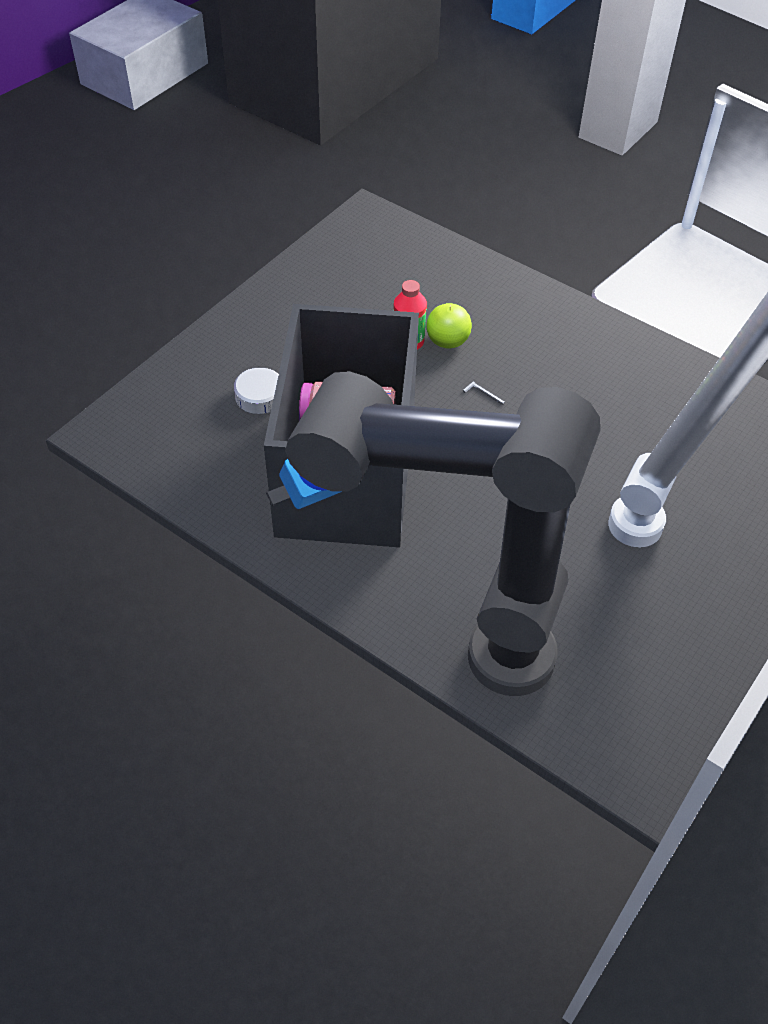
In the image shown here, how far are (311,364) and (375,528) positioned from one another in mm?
323

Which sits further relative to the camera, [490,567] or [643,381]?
[643,381]

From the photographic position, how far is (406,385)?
1650mm

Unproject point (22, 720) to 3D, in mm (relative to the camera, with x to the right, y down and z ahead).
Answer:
(-818, 472, 2507)

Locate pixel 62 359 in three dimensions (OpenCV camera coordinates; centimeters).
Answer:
(-93.3, -44.2, 321.3)

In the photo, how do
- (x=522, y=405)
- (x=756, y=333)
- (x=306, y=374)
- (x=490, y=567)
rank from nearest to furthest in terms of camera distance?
(x=522, y=405) → (x=756, y=333) → (x=490, y=567) → (x=306, y=374)

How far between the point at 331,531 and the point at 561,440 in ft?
1.955

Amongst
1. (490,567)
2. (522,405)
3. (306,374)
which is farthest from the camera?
(306,374)

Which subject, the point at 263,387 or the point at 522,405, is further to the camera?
the point at 263,387

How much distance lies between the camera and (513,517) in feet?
4.336

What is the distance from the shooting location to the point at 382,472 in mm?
1597

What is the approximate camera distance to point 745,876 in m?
2.310

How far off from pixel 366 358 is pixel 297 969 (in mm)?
1219

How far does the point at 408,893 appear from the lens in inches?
89.73

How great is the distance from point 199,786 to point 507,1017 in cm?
79.4

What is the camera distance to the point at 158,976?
2.174 m

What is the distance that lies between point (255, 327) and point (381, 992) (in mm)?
1304

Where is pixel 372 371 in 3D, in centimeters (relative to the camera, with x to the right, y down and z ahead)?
(-1.9, -23.4, 184.4)

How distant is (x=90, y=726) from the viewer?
2.500m

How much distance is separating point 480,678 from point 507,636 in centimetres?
12.8

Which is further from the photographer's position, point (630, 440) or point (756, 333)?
point (630, 440)

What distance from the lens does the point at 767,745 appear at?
2.493m

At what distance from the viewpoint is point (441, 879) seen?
2.298m
